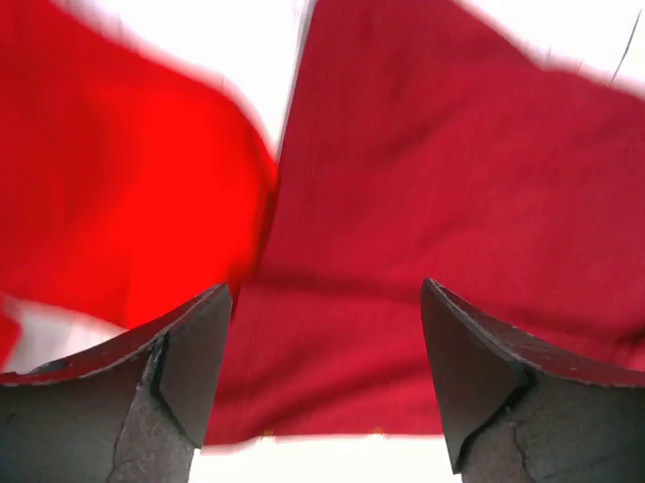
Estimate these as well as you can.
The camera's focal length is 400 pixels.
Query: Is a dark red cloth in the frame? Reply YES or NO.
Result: YES
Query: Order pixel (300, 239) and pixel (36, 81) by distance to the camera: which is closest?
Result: pixel (36, 81)
